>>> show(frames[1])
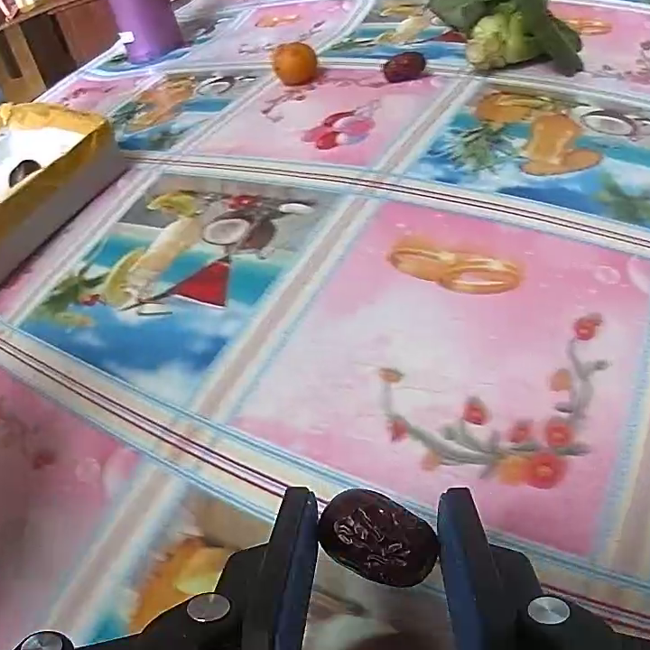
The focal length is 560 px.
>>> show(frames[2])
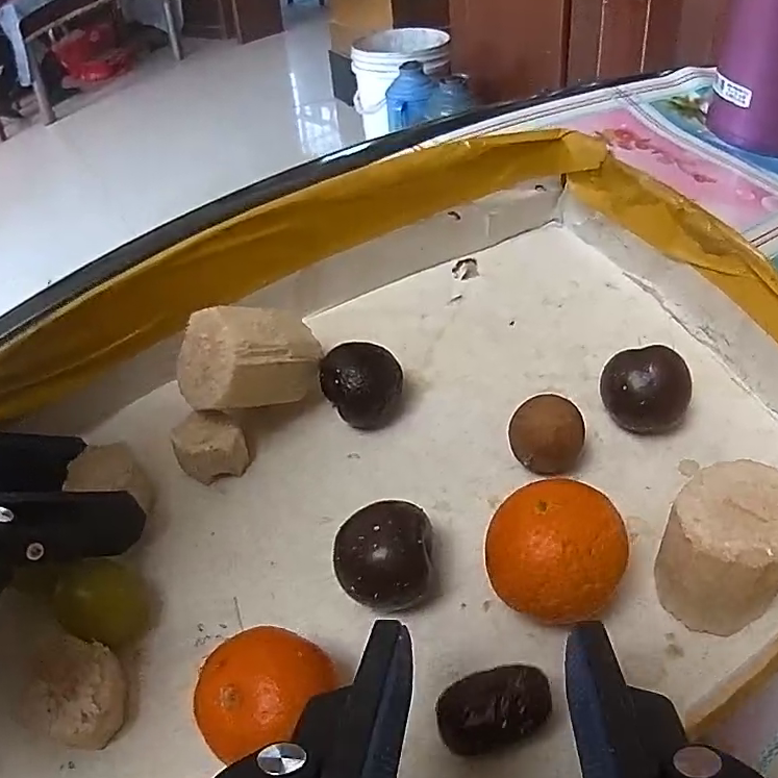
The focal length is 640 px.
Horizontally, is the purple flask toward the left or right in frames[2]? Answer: Right.
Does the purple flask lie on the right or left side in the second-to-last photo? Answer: Left.
